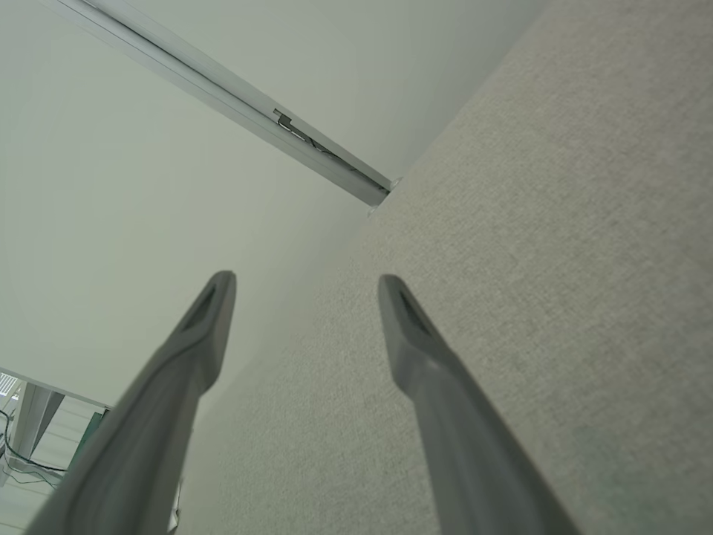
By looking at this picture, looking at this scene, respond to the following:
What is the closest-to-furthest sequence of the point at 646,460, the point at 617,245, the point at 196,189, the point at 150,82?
the point at 646,460 → the point at 617,245 → the point at 150,82 → the point at 196,189

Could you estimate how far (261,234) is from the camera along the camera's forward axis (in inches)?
29.04

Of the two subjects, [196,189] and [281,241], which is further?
[281,241]

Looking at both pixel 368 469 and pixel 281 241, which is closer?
pixel 368 469

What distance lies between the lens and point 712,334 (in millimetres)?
135

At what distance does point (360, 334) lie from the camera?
30.2 cm

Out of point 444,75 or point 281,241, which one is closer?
point 444,75

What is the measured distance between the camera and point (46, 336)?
33.29 inches

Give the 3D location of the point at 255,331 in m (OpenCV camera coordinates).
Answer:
(-0.254, 0.160, 0.896)

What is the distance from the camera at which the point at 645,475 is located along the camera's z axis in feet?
0.433

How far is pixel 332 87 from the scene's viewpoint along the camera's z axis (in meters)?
0.593

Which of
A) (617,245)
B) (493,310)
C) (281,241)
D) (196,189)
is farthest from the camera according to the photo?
(281,241)

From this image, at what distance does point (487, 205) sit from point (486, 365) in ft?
0.365

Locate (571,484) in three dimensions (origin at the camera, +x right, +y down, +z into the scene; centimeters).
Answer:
(8.2, 8.3, 14.7)

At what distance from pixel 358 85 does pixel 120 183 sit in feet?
1.554

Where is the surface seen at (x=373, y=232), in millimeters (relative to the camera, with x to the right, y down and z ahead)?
(17, -38, 394)

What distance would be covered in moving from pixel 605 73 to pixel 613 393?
0.612ft

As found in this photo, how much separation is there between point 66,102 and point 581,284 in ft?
2.480

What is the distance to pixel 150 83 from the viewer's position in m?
0.553

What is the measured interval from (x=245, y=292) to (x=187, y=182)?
277 millimetres

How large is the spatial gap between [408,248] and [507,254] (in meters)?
0.101

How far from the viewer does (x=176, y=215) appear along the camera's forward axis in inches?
27.29

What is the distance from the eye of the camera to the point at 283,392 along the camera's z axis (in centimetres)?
37.2
